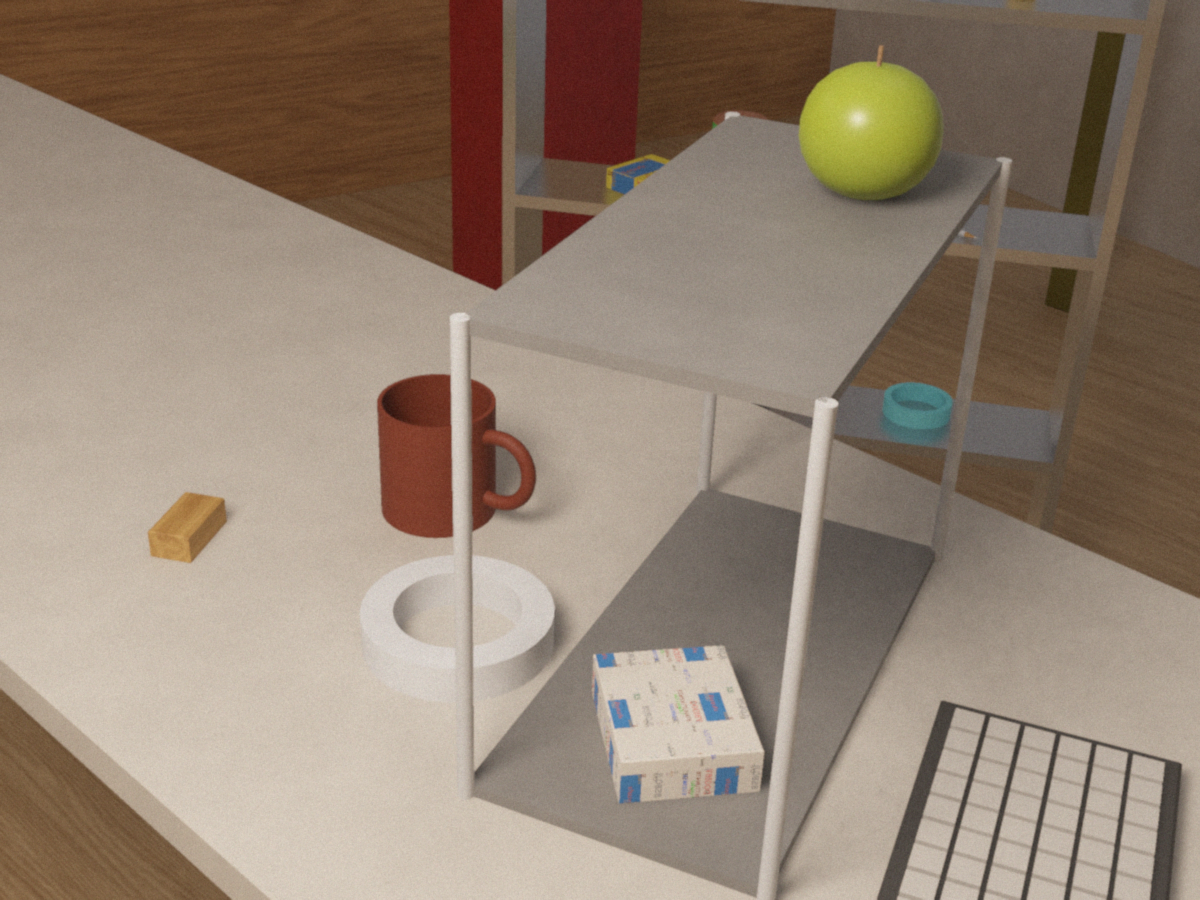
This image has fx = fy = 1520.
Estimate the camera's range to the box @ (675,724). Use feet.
Looks like 2.6 ft.
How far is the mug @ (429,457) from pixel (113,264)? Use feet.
Best guess: 1.8 ft.
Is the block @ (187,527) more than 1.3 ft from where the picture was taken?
Yes
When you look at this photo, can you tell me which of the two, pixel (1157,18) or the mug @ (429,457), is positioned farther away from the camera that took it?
It would be pixel (1157,18).
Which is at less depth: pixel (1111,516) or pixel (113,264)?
Pixel (113,264) is closest.
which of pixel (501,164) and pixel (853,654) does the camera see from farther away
It would be pixel (501,164).
